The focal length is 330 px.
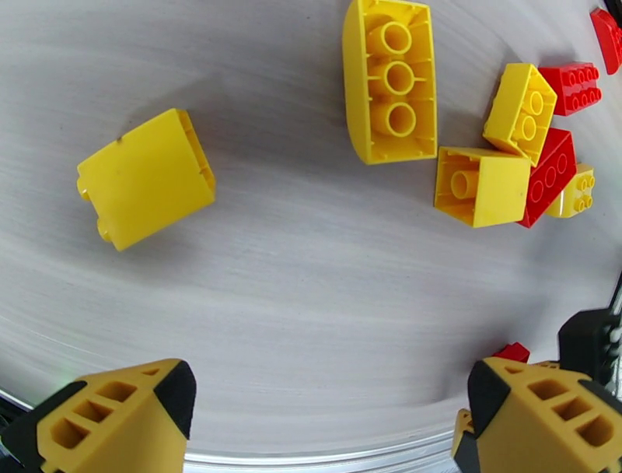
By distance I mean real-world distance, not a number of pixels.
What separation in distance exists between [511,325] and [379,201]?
0.581 ft

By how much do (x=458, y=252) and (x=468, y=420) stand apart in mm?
136

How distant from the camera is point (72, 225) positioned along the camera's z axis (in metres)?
0.108

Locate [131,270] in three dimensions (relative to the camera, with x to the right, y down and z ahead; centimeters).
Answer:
(-8.2, 1.7, 12.3)

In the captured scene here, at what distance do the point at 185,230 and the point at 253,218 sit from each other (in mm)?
29

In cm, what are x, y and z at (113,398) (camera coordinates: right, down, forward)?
(-5.7, 4.6, 6.6)

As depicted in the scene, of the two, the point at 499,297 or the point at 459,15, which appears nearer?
the point at 459,15

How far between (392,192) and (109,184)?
118 mm

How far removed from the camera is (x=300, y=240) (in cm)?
14.3

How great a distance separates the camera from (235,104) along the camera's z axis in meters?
0.116

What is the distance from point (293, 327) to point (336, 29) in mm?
139

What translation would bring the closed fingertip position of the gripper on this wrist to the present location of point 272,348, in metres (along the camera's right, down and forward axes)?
(-0.027, 0.011, 0.067)

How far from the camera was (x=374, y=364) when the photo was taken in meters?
0.185

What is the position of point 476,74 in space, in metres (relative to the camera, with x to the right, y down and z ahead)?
(0.082, -0.082, 0.143)

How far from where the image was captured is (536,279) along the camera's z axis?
0.219 metres

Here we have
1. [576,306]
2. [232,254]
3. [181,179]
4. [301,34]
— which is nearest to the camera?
[181,179]

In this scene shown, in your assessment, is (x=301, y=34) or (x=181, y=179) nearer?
(x=181, y=179)

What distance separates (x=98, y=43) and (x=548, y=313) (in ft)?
1.256

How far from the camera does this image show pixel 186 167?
9.0 cm

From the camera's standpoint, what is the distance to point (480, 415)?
8.1cm

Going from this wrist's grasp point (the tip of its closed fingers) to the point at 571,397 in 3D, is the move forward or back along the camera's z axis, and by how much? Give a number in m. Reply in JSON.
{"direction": "back", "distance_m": 0.037}

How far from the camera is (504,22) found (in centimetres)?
13.7

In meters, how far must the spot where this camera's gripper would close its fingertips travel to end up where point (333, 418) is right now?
0.128

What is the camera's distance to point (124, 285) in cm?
12.4

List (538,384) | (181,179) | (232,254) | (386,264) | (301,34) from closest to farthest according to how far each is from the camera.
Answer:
(538,384), (181,179), (301,34), (232,254), (386,264)

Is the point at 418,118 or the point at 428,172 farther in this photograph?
the point at 428,172

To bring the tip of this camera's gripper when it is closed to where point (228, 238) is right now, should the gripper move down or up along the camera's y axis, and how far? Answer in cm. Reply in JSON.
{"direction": "up", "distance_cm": 4.5}
